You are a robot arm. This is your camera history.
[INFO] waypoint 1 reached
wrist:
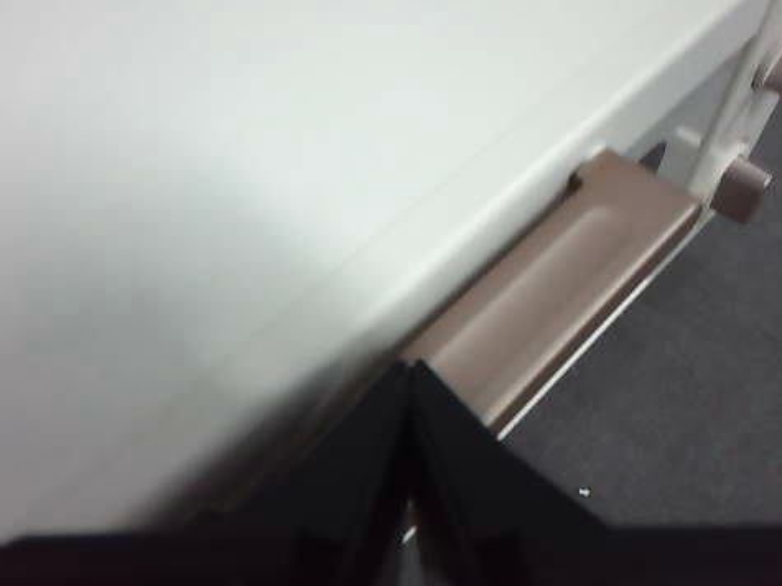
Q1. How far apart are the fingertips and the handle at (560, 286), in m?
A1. around 0.052 metres

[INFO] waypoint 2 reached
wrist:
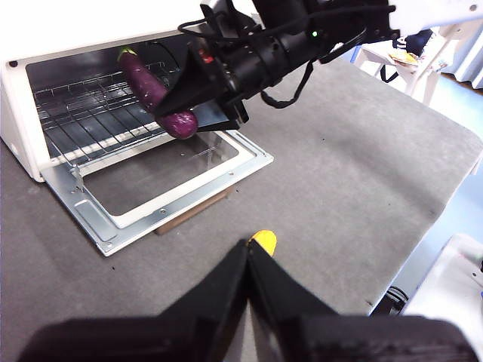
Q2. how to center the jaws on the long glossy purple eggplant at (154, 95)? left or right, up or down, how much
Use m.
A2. 0.114 metres left, 0.023 metres up

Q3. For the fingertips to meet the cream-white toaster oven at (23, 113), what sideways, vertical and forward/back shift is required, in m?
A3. 0.248 metres left, 0.008 metres up, 0.278 metres forward

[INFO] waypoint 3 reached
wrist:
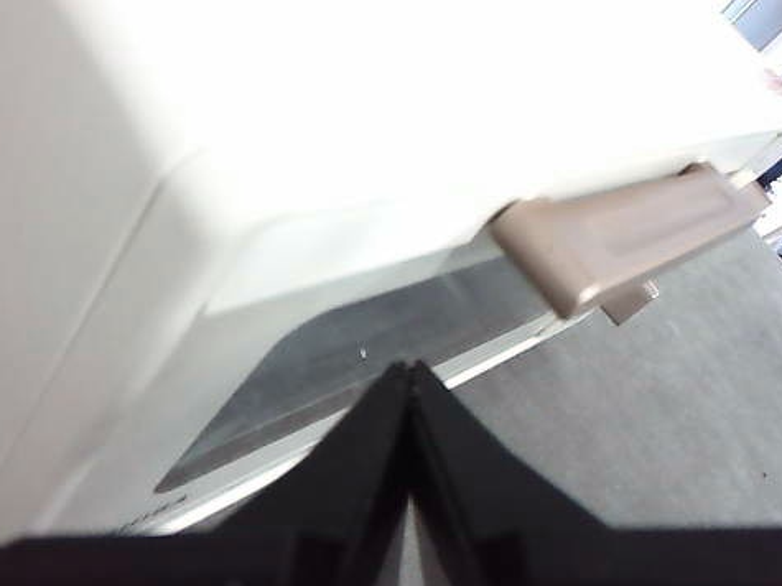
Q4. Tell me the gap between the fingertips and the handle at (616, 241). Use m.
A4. around 0.085 metres

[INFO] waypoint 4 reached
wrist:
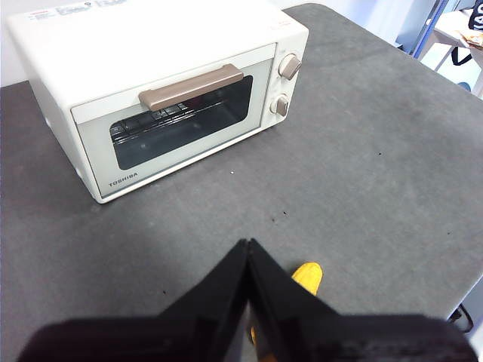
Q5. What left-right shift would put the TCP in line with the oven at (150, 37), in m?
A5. 0.127 metres left

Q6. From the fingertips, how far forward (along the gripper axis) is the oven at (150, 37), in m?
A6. around 0.383 metres

